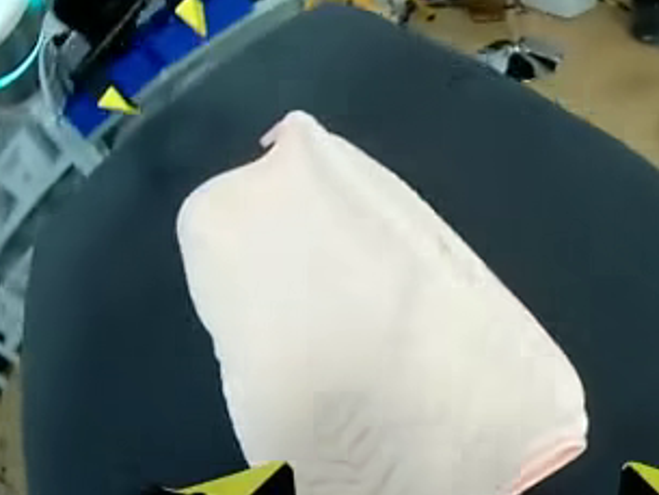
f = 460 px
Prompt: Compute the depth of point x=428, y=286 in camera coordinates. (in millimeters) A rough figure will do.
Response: Measured from the camera, point x=428, y=286 is 267 mm away.

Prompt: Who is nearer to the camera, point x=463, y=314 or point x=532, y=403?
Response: Measured from the camera, the closer of point x=463, y=314 and point x=532, y=403 is point x=532, y=403.

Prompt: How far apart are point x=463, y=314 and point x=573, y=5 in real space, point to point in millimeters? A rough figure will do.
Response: The vector from point x=463, y=314 to point x=573, y=5 has a length of 2040 mm.

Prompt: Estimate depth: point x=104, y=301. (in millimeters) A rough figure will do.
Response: The camera sees point x=104, y=301 at a depth of 499 mm.

